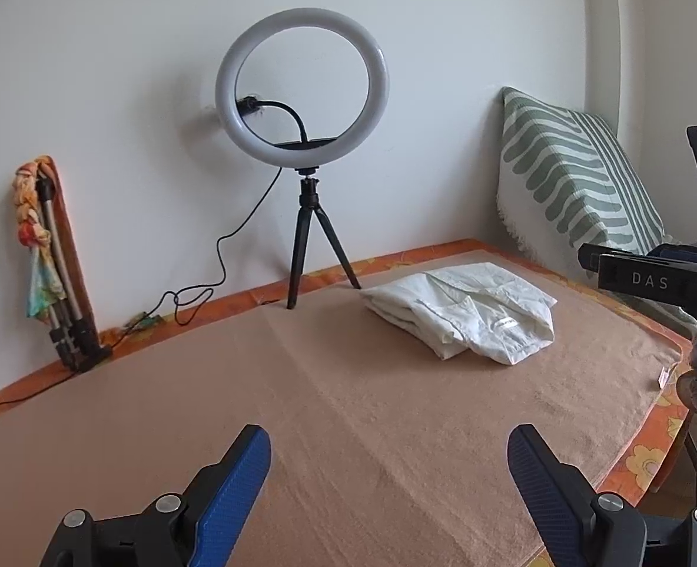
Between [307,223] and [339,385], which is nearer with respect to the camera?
[339,385]

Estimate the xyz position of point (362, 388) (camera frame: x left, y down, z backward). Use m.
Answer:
(-0.014, 0.115, -0.385)

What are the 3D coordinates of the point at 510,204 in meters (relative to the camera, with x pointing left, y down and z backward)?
(-0.386, -0.202, -0.803)

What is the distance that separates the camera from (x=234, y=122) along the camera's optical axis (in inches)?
18.43

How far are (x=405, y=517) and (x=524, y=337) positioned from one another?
0.975ft

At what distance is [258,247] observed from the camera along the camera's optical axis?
637 mm

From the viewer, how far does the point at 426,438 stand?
12.23 inches

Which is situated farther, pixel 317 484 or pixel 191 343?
pixel 191 343

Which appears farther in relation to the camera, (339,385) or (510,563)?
(339,385)

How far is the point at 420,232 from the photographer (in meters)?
0.806

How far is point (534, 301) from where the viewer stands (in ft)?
1.577

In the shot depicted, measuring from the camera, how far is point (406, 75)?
64.3 cm

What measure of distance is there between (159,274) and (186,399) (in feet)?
0.869

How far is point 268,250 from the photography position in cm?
64.8

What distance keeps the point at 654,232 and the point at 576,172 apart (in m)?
0.410

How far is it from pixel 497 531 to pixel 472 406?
0.149 metres

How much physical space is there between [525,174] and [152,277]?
80.9cm

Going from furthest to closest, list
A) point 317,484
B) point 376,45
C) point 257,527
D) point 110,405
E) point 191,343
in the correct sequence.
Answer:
point 191,343, point 376,45, point 110,405, point 317,484, point 257,527

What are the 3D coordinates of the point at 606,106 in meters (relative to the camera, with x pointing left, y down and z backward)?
(-0.850, -0.654, -0.902)

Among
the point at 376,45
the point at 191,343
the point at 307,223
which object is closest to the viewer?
the point at 376,45

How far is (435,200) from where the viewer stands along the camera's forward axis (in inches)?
31.22

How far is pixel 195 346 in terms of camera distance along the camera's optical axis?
0.485 meters

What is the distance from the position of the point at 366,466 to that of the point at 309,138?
0.522m
